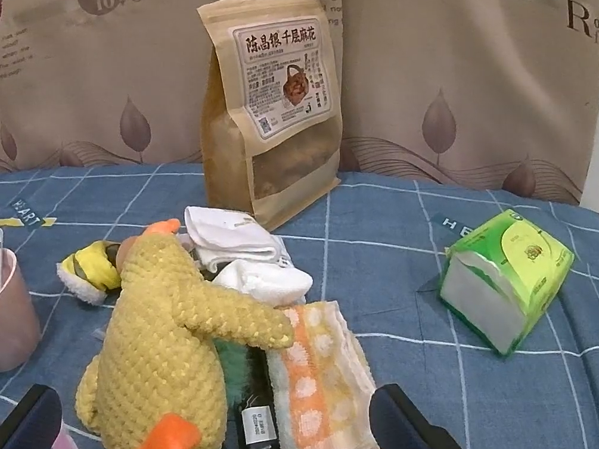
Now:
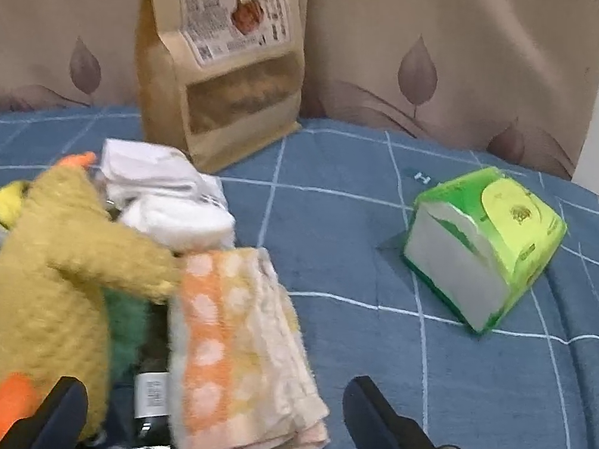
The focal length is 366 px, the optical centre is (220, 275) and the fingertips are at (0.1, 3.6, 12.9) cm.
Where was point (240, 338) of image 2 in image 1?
[330, 374]
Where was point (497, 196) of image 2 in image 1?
[514, 239]
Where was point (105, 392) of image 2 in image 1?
[225, 426]
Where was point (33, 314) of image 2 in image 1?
[175, 366]
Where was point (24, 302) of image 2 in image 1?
[165, 357]
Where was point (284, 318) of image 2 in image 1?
[356, 356]
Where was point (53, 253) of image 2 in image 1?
[181, 316]
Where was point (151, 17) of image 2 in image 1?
[219, 95]
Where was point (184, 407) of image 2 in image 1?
[293, 430]
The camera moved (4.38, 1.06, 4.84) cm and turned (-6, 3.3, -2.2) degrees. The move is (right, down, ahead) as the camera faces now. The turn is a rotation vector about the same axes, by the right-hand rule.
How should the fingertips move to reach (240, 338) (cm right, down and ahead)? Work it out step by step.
In image 1: (330, 374)
Lens distortion: too large to triangulate
Depth ≈ 17.6 cm
Right of the camera = (x - centre x) * depth / focal length = (240 - 220) * 17.6 / 366 = 1.0 cm
Down from the camera = (y - centre y) * depth / focal length = (338 - 275) * 17.6 / 366 = 3.0 cm
Offset = (right, down, depth) - fingertips = (1.0, 3.0, 17.6) - (0.1, 3.6, 12.9) = (0.9, -0.6, 4.7) cm
Would the fingertips close on that exact spot? no
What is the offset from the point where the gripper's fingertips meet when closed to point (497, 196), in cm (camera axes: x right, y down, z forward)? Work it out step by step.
In image 1: (514, 239)
Lens distortion: too large to triangulate
Depth ≈ 21.9 cm
Right of the camera ≈ 21.5 cm
Down from the camera ≈ -6.2 cm
Offset = (right, down, depth) - fingertips = (21.5, -6.2, 21.9) - (0.1, 3.6, 12.9) = (21.4, -9.8, 9.0) cm
Would the fingertips close on that exact spot? no
